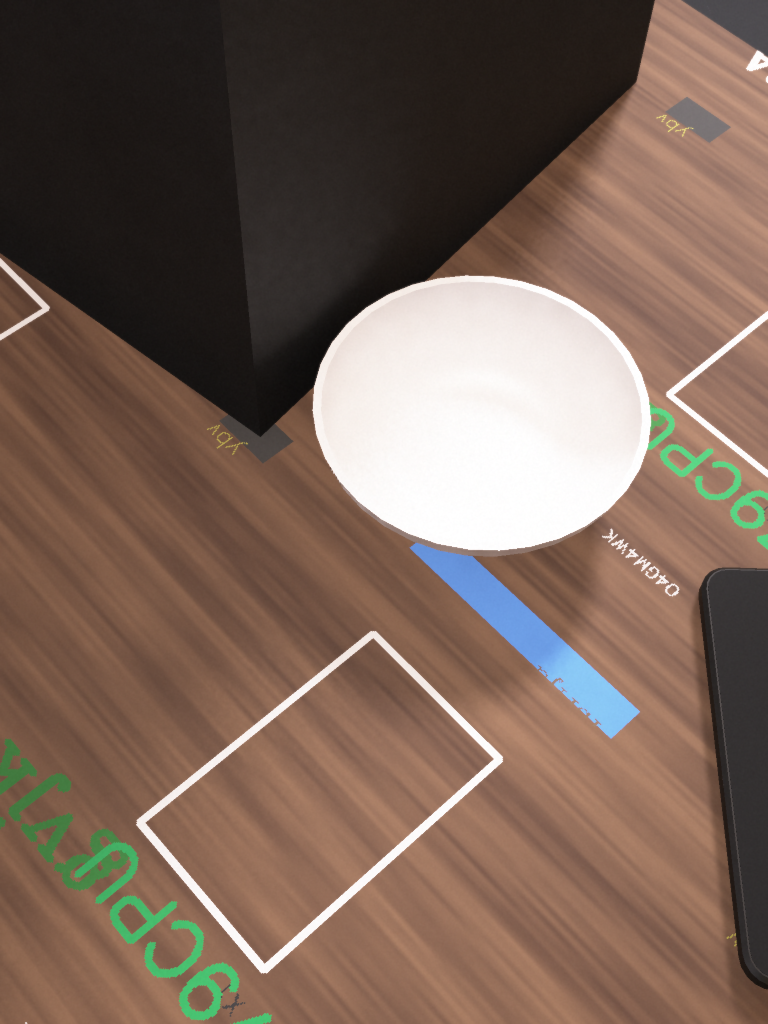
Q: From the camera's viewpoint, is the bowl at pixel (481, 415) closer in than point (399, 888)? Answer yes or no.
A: no
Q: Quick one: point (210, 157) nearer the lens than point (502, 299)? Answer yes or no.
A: yes
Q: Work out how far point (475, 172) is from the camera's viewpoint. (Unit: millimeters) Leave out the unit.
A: 548
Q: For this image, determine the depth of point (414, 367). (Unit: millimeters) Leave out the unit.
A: 535
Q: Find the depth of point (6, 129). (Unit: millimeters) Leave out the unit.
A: 490
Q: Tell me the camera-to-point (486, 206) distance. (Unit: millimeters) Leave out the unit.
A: 576
